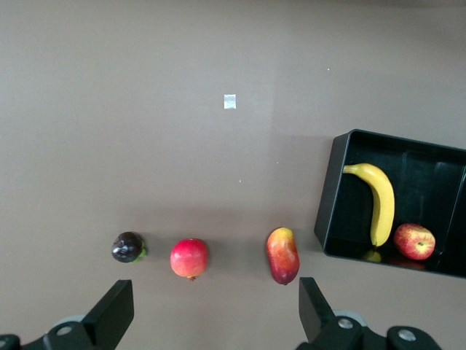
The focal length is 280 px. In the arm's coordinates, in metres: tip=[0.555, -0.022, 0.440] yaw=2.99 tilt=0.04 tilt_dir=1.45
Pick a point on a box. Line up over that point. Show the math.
Box: at (327, 211)
Going straight down, the gripper lands at: (230, 181)
Error right in the picture ≈ 0.190 m
Error up in the picture ≈ -0.055 m
Picture right, in the arm's axes = (cos(yaw), sin(yaw)) = (cos(2.99), sin(2.99)) = (-0.989, 0.151)
Picture up, in the arm's axes = (-sin(yaw), cos(yaw)) = (-0.151, -0.989)
Move = error right × picture right + error up × picture up = 0.190 × (-0.989, 0.151) + (-0.055) × (-0.151, -0.989) = (-0.180, 0.083) m
Target = tip + move = (0.555, -0.022) + (-0.180, 0.083) = (0.375, 0.061) m
Length of the move = √((-0.180)² + 0.083²) = 0.198 m
Lined up before the move (within 0.02 m)? 0.198 ≥ 0.02, so no
